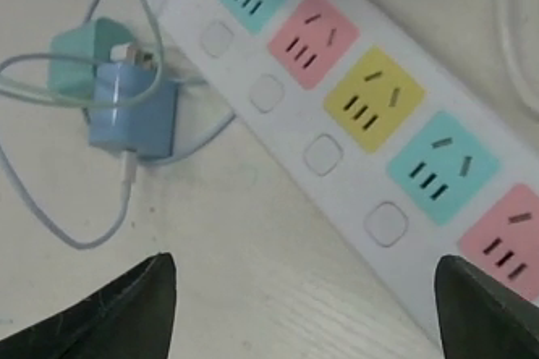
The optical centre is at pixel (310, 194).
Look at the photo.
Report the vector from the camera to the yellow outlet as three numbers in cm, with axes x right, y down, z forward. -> [2.5, -3.7, 25.9]
